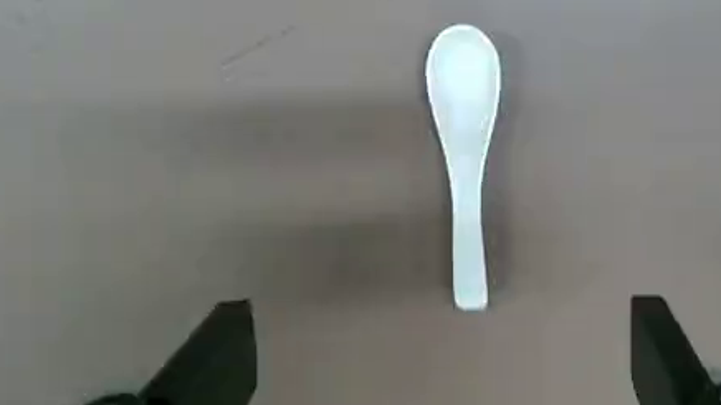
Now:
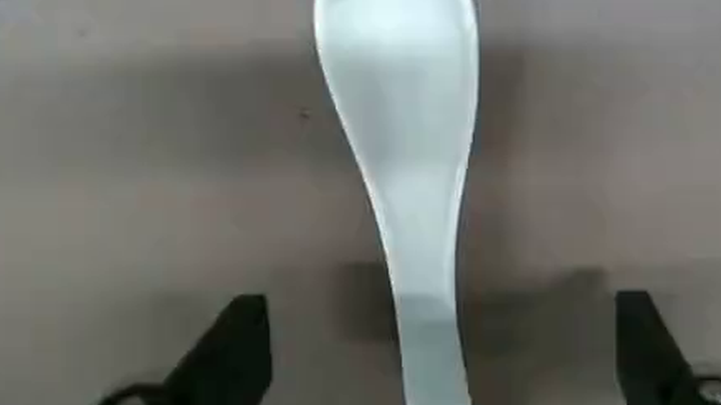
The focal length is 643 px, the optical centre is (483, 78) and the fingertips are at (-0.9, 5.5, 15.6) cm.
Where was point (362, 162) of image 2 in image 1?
[444, 143]
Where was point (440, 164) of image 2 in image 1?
[479, 147]
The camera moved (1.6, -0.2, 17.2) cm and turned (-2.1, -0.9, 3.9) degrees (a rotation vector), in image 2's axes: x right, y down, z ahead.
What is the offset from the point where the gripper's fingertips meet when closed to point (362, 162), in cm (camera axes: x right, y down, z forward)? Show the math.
Match in image 1: (444, 143)
Lens distortion: small
Corrected for the turn = (444, 143) rotated by (2.1, 0.9, -3.9) degrees = (458, 121)
Parallax in x = 458 − 362 = 96 px
Pixels from centre = 458 − 483 = -25 px
Depth = (focal length × move right − pixels from centre × move ahead) ÷ parallax = (643 × 1.6 − (-25) × 17.2) ÷ 96 = (1028.8 − (-430)) ÷ 96 = 1458.8 ÷ 96 = 15.2 cm
Right of the camera = (x − centre x) × depth ÷ focal length = (362 − 483) × 15.2 ÷ 643 = -2.9 cm
Down from the camera = (y − centre y) × depth ÷ focal length = (162 − 78) × 15.2 ÷ 643 = 2.0 cm
Offset = (right, down, depth) − fingertips = (-2.9, 2.0, 15.2) − (-0.9, 5.5, 15.6) = (-2.0, -3.5, -0.4) cm
Between the fingers? no
